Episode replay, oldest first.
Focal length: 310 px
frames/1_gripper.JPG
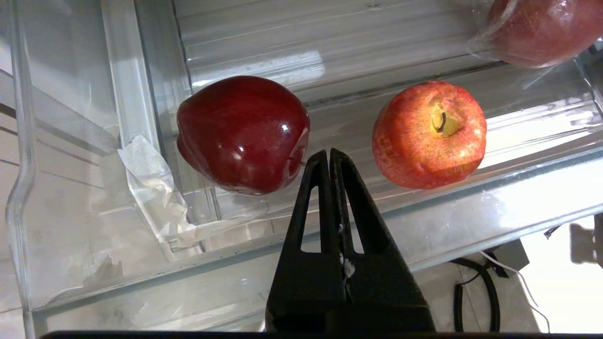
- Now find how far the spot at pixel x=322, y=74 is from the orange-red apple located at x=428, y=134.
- Roughly 12.6 cm.
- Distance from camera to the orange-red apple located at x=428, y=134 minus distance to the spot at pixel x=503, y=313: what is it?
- My estimate is -84.8 cm.
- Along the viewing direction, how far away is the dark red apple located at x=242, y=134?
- Depth: 18.2 cm.
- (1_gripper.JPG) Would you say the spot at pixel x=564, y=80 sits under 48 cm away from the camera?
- yes
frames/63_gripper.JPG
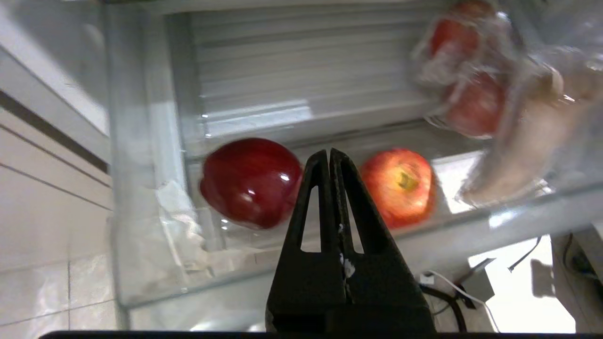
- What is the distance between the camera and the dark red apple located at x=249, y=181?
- Somewhere near 24.4 cm.
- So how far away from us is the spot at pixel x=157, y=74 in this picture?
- Its depth is about 27.8 cm.
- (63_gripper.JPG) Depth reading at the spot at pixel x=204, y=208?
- About 27.6 cm.
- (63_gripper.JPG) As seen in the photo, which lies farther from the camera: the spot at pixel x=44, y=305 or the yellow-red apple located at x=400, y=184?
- I think the spot at pixel x=44, y=305.
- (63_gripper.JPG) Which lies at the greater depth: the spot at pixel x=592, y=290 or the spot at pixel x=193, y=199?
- the spot at pixel x=592, y=290
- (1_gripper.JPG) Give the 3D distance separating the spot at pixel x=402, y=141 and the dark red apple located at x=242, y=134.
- 9.8 cm
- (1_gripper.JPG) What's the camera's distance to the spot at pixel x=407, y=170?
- The camera is 19.6 cm from the spot at pixel x=407, y=170.
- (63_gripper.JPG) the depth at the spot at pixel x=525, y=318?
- 114.8 cm.
